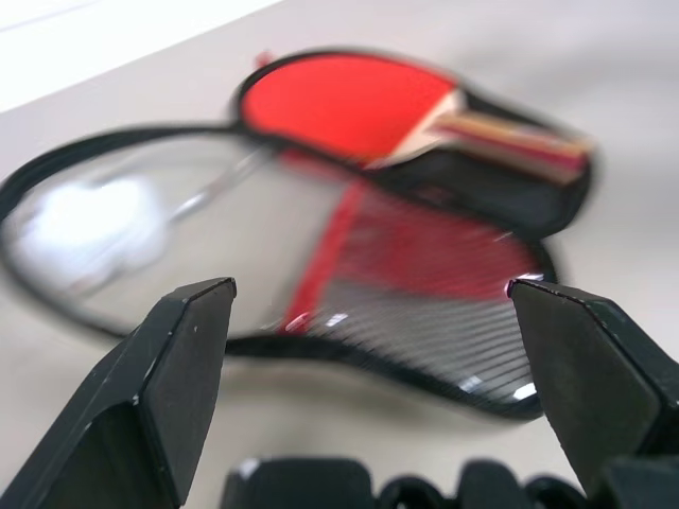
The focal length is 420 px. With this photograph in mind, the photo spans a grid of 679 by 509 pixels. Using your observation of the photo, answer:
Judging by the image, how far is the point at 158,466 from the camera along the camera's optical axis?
0.063 m

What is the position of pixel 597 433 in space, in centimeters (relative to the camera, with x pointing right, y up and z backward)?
(4.4, -3.0, -7.0)

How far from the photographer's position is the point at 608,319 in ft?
0.236

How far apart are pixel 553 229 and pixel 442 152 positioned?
0.081 m

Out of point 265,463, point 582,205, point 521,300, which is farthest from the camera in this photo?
point 582,205

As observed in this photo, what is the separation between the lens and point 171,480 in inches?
2.56

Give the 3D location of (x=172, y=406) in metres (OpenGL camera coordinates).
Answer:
(-0.026, -0.024, -0.065)

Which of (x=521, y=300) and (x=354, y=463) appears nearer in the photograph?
(x=354, y=463)

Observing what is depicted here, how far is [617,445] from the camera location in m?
0.065

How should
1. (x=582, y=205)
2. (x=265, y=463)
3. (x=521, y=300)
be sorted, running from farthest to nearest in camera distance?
(x=582, y=205)
(x=521, y=300)
(x=265, y=463)

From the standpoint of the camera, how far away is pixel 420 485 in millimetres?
61

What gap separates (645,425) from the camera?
6.1 cm

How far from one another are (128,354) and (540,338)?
0.265 ft

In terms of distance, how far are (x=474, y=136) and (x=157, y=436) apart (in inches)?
9.58

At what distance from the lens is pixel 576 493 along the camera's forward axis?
5.5cm

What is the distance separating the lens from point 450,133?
0.854 ft

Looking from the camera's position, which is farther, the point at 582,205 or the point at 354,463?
the point at 582,205

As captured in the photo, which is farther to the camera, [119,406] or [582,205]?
[582,205]

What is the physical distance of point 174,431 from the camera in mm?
66

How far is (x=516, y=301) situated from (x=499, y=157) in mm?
173

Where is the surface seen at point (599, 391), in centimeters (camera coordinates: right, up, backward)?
(4.4, -2.3, -7.0)
